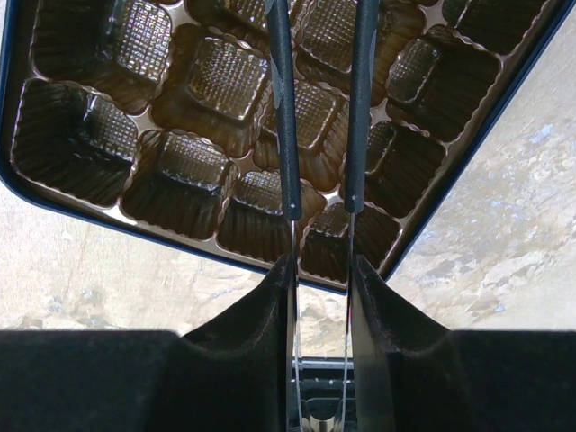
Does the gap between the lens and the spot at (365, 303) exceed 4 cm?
yes
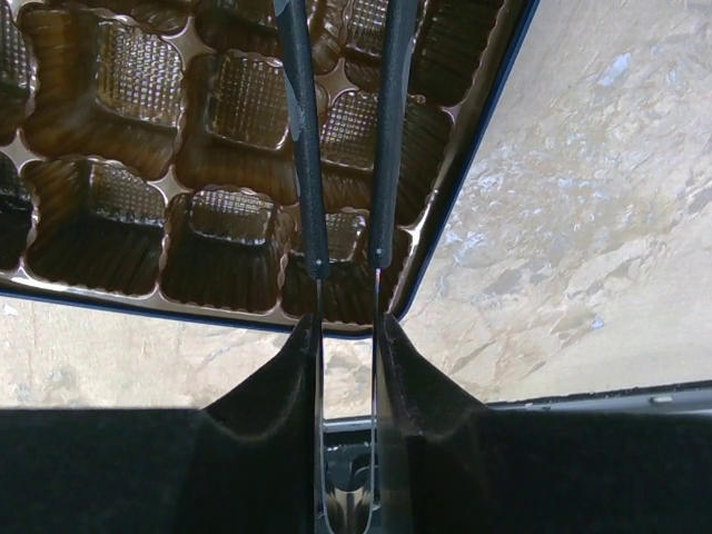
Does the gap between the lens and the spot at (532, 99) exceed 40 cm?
no
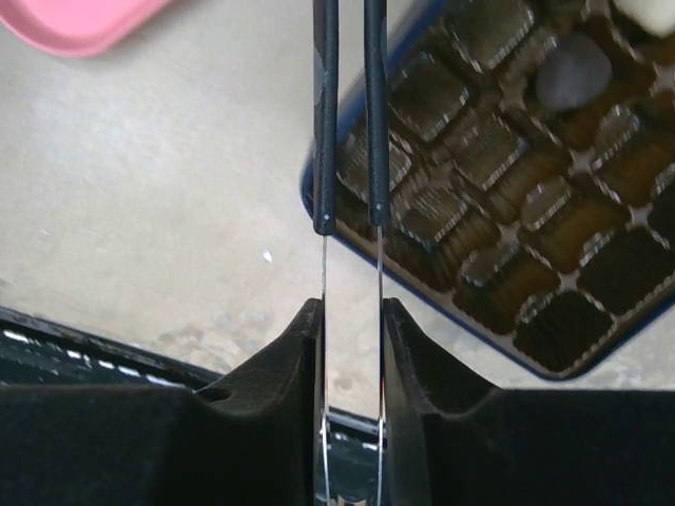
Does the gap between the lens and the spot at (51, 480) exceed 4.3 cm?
no
